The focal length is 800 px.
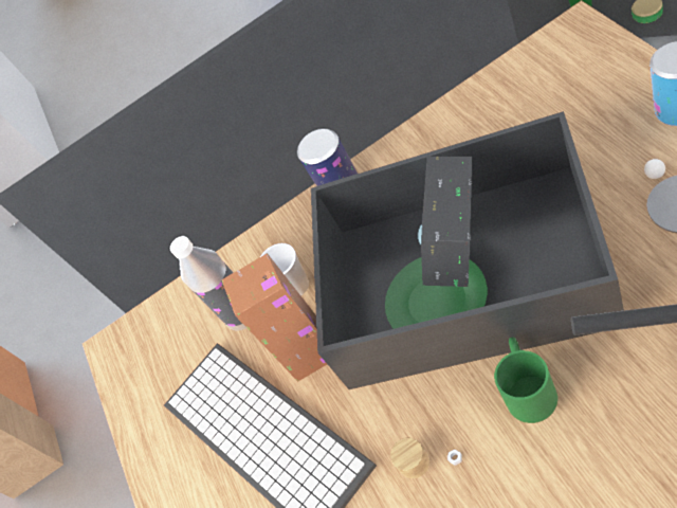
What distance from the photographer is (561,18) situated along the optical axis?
144.5 cm

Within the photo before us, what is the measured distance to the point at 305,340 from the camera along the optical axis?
3.792 feet

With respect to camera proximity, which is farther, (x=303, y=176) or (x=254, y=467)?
(x=303, y=176)

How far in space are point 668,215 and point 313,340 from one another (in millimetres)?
537

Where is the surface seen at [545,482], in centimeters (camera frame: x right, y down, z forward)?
(25.9, 28.5, 100.1)

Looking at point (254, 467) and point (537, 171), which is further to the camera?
point (537, 171)

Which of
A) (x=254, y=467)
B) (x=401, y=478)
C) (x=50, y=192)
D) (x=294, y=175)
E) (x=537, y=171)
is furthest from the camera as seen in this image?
(x=294, y=175)

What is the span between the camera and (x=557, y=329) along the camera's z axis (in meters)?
1.073

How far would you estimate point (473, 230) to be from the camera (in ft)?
4.111

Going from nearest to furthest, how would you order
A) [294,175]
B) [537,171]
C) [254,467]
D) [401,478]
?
[401,478]
[254,467]
[537,171]
[294,175]

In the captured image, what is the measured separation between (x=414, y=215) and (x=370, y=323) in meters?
0.204

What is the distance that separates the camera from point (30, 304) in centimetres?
270.5

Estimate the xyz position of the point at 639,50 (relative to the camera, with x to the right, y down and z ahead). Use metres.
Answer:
(0.502, -0.340, 1.336)

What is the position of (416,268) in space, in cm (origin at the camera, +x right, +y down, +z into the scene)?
(12.0, 2.2, 123.8)

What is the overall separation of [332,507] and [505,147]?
22.78 inches

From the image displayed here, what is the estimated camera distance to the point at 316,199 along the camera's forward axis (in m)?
1.255

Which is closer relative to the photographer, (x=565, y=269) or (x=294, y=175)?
(x=565, y=269)

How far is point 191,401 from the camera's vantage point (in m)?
1.253

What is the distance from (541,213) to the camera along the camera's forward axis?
4.015 ft

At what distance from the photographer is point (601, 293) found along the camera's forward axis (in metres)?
1.008

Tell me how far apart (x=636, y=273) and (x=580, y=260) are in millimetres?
79

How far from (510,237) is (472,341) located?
0.212 m

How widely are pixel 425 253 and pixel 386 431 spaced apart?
0.843 ft
